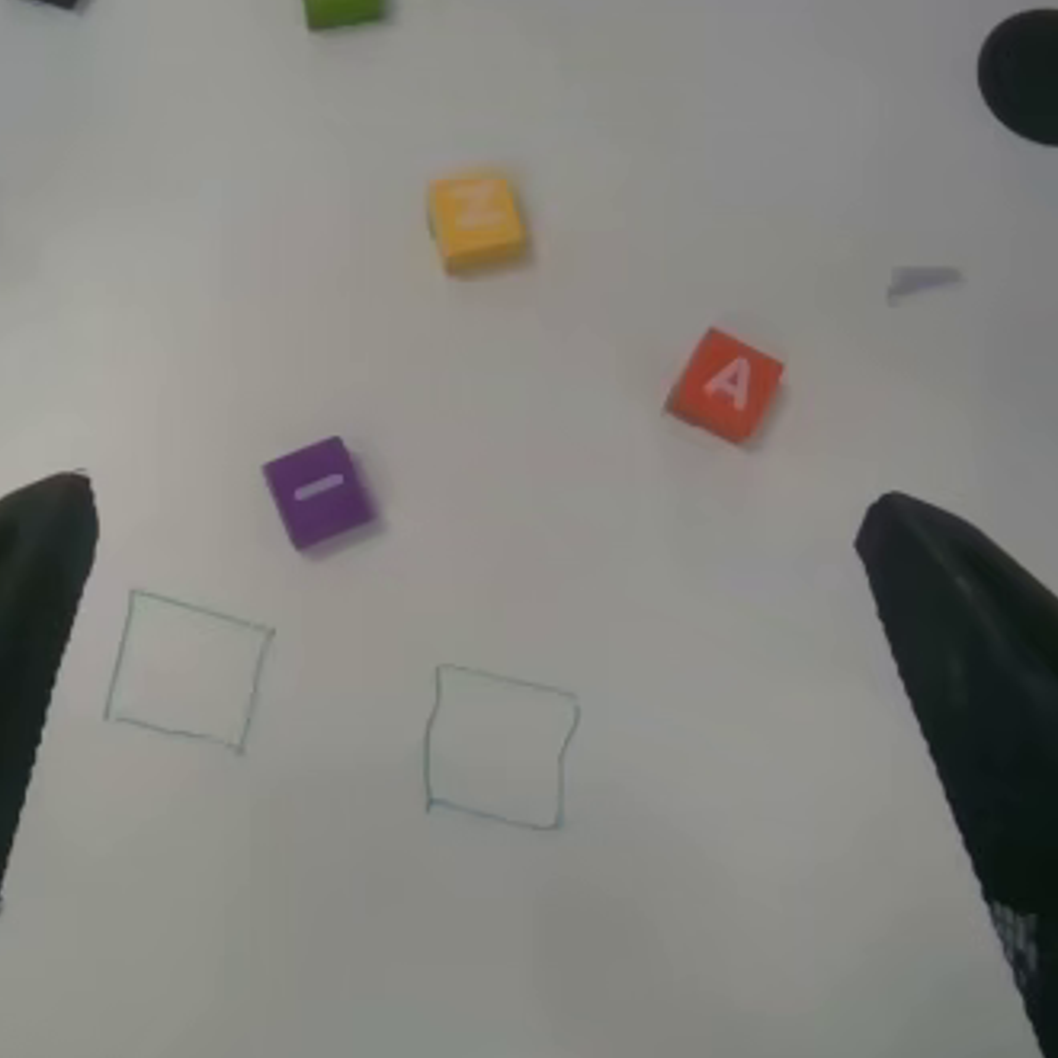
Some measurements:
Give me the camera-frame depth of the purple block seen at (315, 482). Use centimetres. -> 35.9 cm
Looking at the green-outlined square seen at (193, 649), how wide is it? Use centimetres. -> 5.0 cm
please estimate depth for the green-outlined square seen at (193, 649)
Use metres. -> 0.365 m
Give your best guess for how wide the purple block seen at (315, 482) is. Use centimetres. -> 2.9 cm
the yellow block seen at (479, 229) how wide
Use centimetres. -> 3.1 cm
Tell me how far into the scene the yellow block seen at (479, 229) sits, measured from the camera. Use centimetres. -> 37.4 cm
